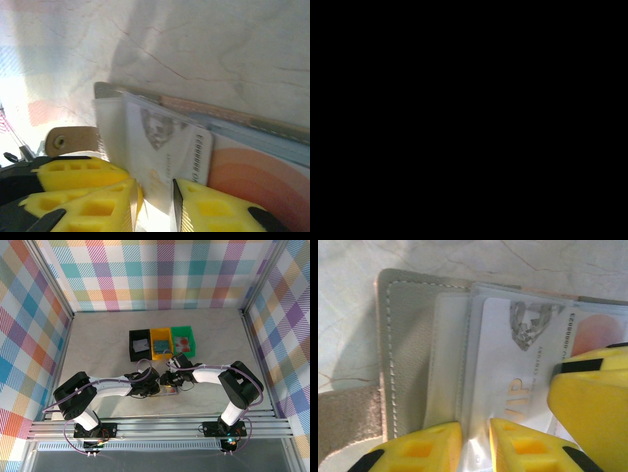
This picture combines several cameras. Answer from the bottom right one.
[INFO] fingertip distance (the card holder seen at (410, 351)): 50 millimeters.
